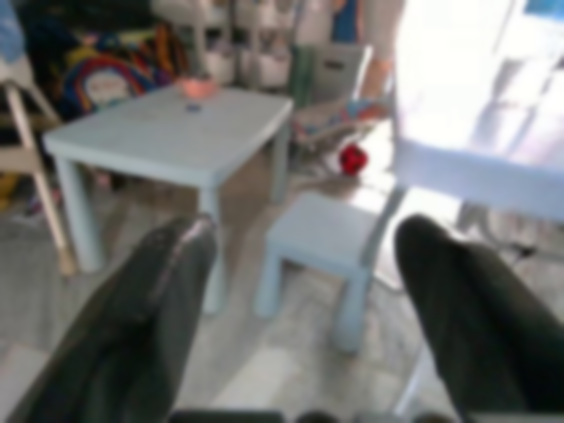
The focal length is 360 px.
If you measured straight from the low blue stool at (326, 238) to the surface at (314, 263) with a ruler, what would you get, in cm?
7.7
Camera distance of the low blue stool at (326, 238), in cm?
93.6
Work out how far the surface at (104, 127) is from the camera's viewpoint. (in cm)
100.0
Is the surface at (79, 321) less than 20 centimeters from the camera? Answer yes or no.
yes
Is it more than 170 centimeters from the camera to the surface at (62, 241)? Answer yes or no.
no
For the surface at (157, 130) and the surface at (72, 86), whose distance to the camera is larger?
surface at (72, 86)
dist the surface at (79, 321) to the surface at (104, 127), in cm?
107.9
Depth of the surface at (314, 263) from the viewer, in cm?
90.2
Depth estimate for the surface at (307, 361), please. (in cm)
95.6
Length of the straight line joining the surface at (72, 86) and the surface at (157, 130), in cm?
55.7
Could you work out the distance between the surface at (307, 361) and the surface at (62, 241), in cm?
82.9
